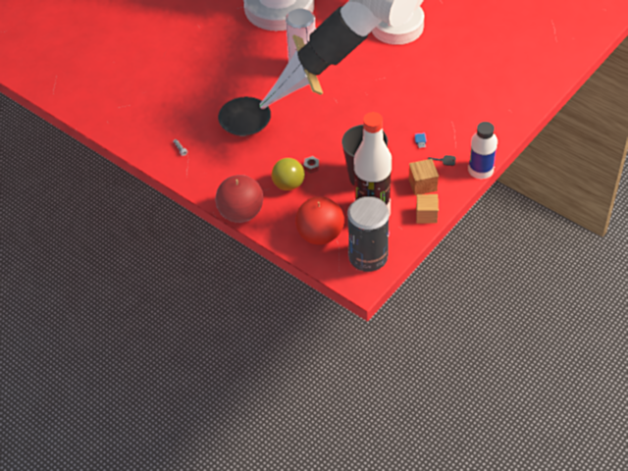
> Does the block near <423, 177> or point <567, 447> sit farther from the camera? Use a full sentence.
Between the block near <423, 177> and point <567, 447>, the one lying at greater depth is point <567, 447>.
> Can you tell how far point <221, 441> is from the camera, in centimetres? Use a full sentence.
Point <221, 441> is at a depth of 268 cm.
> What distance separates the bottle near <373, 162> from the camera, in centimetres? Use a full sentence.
The bottle near <373, 162> appears at a camera distance of 193 cm.
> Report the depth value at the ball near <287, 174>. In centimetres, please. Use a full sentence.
The distance from the camera to the ball near <287, 174> comes out to 206 cm.
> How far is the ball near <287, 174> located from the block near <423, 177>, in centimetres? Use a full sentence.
The estimated distance from the block near <423, 177> to the ball near <287, 174> is 23 cm.
